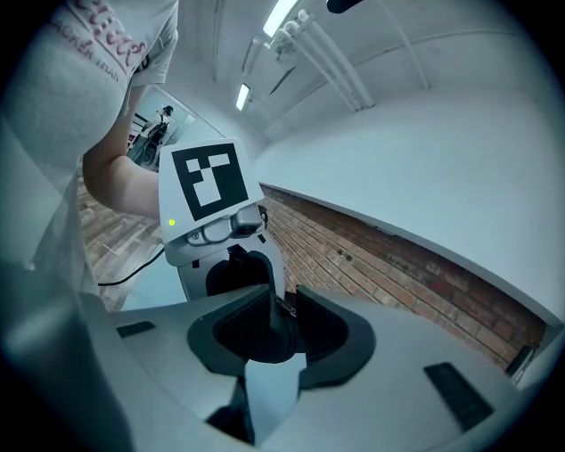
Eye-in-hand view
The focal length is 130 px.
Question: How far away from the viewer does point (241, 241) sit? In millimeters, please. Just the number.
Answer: 135

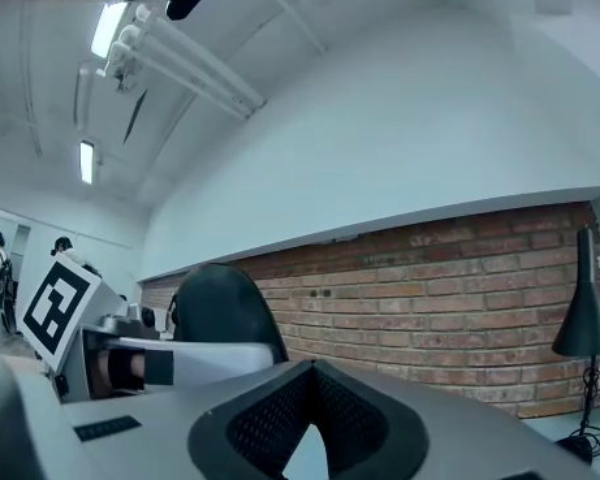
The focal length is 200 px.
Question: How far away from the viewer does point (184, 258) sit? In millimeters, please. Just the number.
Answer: 1719

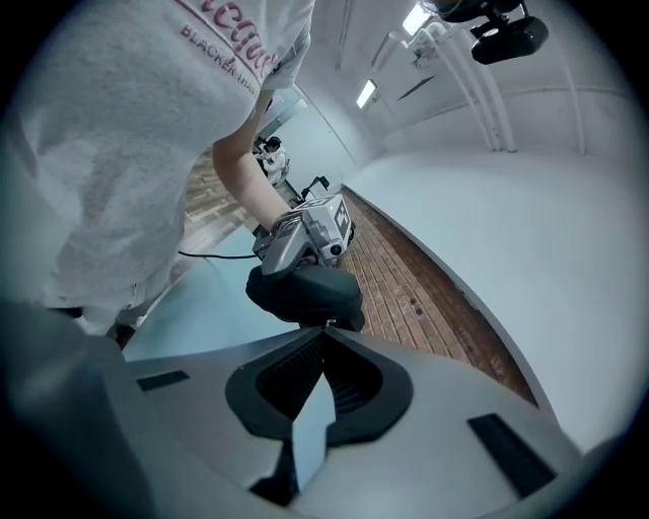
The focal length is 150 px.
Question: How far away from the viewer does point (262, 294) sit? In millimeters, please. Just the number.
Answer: 139

